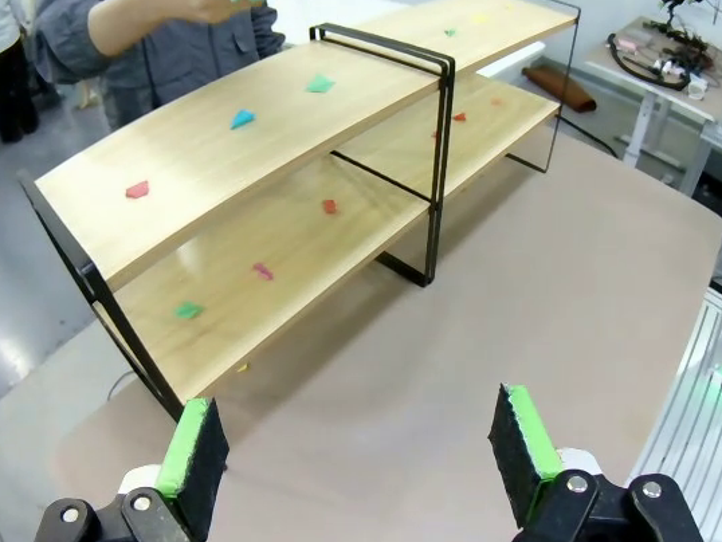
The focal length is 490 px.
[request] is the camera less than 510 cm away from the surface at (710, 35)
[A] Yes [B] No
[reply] [A]
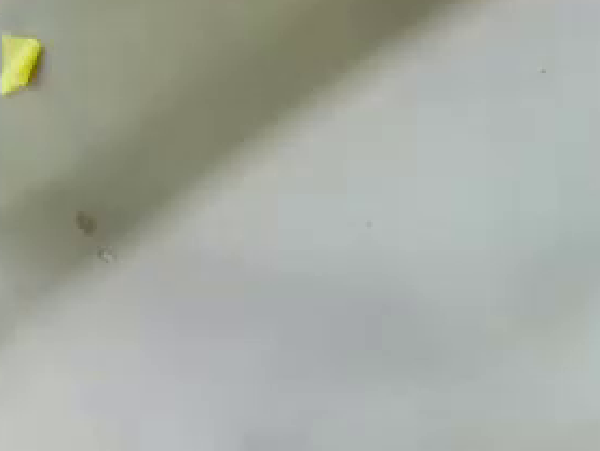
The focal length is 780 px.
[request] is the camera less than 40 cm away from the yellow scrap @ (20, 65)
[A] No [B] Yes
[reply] [B]
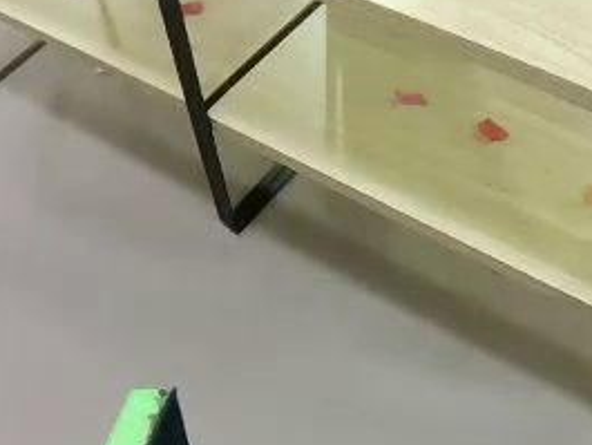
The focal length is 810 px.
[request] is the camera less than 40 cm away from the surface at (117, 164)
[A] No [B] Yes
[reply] [A]
